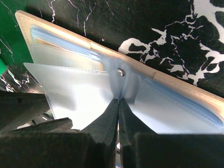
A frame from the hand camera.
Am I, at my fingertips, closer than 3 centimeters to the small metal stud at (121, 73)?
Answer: No
